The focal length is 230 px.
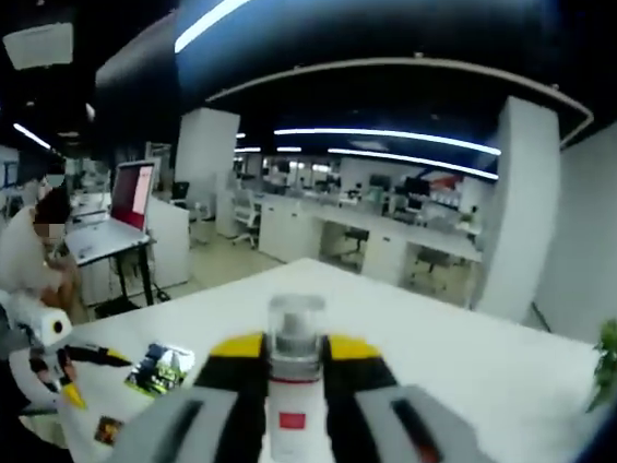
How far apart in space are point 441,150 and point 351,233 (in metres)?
2.922

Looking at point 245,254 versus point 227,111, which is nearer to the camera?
point 245,254

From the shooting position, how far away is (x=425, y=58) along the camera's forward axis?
1.638m

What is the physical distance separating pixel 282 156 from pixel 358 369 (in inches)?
212.92

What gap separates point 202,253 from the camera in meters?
2.919

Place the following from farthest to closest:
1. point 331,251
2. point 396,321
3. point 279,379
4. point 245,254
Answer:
point 331,251 > point 245,254 > point 396,321 > point 279,379

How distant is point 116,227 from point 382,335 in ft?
3.151

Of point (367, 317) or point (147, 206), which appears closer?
point (147, 206)

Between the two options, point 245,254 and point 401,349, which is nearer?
point 401,349

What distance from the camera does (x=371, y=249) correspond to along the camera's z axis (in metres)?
2.403

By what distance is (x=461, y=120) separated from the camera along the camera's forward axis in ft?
9.603

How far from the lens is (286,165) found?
515.6 centimetres

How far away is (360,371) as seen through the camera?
7.7cm

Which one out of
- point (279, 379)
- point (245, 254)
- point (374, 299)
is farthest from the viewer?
point (245, 254)

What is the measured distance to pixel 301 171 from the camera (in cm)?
511.0

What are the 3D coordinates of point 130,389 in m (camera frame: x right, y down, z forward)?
(-0.339, 0.307, 0.258)

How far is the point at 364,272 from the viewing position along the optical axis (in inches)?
97.35

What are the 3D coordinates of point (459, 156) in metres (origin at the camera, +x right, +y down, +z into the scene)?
(3.285, -1.623, 3.992)

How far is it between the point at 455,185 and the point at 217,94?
17.497ft

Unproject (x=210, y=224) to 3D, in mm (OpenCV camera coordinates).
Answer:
(-2036, -154, 4450)

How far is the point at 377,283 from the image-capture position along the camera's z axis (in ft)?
3.172

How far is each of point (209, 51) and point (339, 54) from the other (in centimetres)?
175.3

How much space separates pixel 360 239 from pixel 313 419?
3.310 meters
